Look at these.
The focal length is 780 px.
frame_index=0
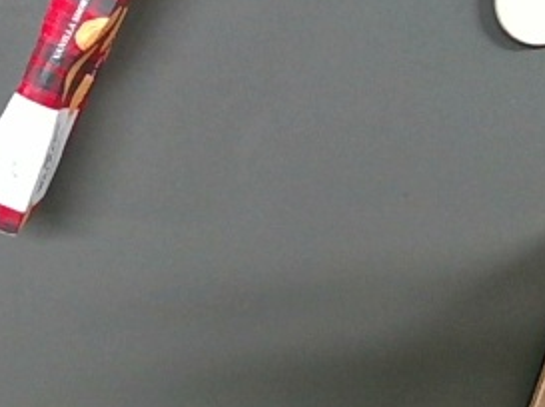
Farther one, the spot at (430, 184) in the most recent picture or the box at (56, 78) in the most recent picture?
the spot at (430, 184) in the most recent picture
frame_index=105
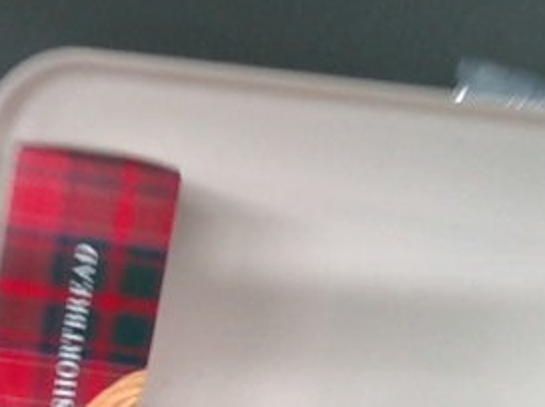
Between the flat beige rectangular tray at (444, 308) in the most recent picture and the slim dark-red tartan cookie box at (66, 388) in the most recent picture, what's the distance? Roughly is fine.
173 mm
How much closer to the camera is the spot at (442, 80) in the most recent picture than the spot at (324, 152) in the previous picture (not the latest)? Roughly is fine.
327 mm
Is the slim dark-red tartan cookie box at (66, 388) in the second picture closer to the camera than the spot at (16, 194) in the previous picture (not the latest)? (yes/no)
yes
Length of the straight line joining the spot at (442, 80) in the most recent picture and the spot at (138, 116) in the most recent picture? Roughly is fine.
115 mm
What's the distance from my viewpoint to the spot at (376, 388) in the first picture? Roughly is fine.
673 mm
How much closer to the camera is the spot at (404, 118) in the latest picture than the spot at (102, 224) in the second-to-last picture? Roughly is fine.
310 mm
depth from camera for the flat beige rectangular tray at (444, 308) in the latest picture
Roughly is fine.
306 mm
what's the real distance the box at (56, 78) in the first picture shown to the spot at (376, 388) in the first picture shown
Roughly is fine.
376 mm
